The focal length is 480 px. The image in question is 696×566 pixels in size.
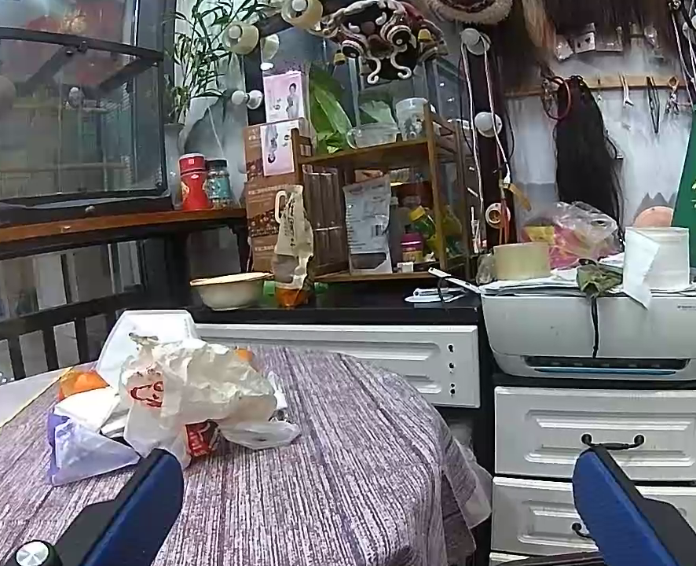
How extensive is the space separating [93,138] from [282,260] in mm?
853

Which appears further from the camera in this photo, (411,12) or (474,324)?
(411,12)

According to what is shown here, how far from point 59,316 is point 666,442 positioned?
175.5 centimetres

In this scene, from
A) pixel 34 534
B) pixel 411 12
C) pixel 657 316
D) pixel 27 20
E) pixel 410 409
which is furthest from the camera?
pixel 27 20

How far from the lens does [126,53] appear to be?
1.22m

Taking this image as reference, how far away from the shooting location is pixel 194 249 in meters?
1.72

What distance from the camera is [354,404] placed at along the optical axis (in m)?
0.52

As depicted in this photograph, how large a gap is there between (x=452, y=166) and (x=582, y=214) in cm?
34.5

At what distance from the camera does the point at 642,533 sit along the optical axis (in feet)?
0.22

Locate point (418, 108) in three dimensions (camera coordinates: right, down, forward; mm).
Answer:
(145, -375, 980)

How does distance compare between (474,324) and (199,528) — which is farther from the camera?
(474,324)

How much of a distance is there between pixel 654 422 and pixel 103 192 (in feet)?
4.45

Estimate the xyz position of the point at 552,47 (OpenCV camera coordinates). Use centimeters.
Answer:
(48.7, -58.7, 101.0)

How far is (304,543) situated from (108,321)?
165.1 cm

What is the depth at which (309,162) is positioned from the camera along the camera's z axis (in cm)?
112.8

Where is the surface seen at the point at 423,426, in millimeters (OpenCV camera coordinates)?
(70, 134, 435)

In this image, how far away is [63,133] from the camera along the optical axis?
124.1 cm

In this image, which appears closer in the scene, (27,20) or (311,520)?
(311,520)

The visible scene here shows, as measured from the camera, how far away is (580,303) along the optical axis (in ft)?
2.19

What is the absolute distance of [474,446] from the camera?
0.85m

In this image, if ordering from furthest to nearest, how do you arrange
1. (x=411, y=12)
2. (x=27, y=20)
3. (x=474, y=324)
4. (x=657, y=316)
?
(x=27, y=20) → (x=411, y=12) → (x=474, y=324) → (x=657, y=316)

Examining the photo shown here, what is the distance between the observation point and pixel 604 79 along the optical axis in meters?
0.98

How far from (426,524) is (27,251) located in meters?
1.08
